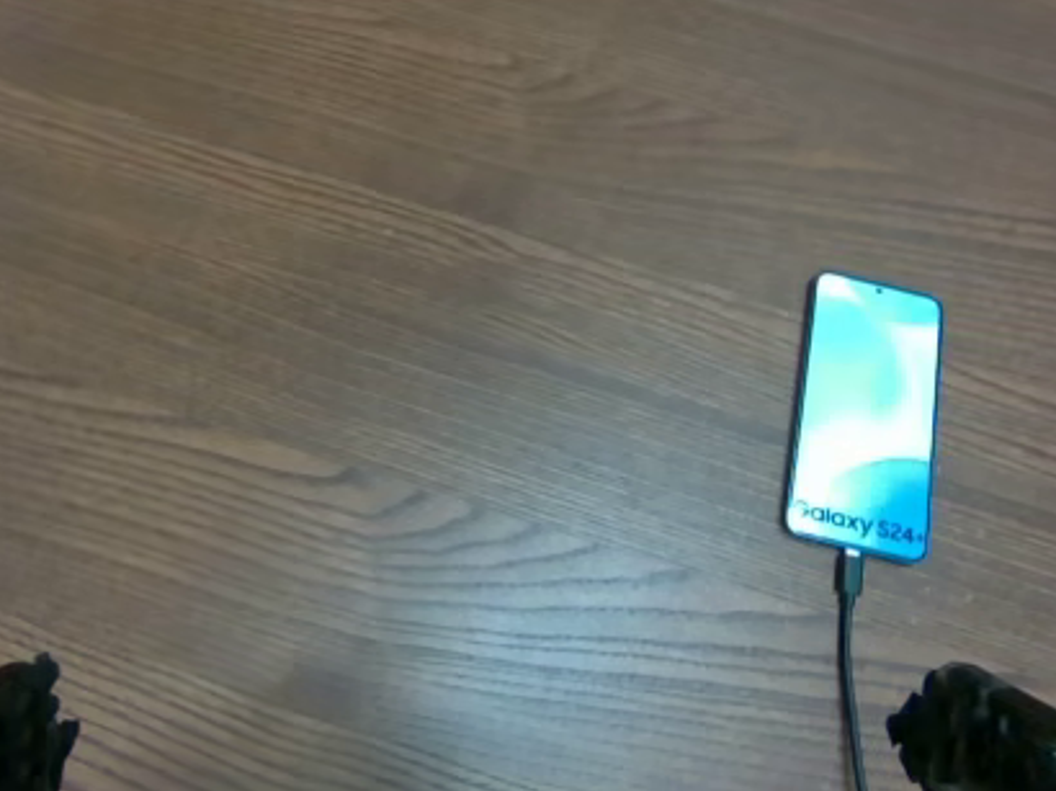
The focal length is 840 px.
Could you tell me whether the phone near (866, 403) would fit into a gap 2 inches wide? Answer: nope
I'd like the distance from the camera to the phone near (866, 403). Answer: ~459 millimeters
